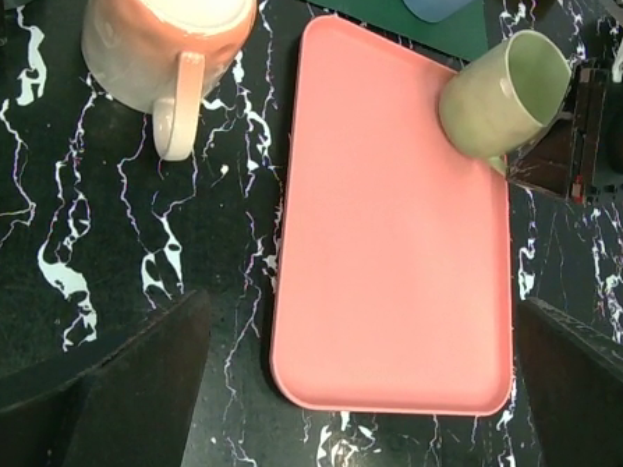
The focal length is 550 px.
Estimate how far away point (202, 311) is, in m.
0.140
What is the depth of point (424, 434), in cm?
41.5
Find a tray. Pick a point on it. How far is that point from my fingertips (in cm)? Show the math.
Where the fingertips would meet: at (365, 308), depth ≈ 14.9 cm
Tray: at (392, 233), depth ≈ 43.6 cm
Forward = object depth − fingertip depth = 43.6 − 14.9 = 28.7 cm
Right of the fingertips ≈ 1.8 cm
Down from the fingertips ≈ -2.3 cm
Total distance = √(forward² + right² + down²) = √(28.7² + 1.8² + (-2.3)²) = 28.8 cm
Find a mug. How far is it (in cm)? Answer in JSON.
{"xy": [508, 94], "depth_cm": 41.6}
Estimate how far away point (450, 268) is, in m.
0.463
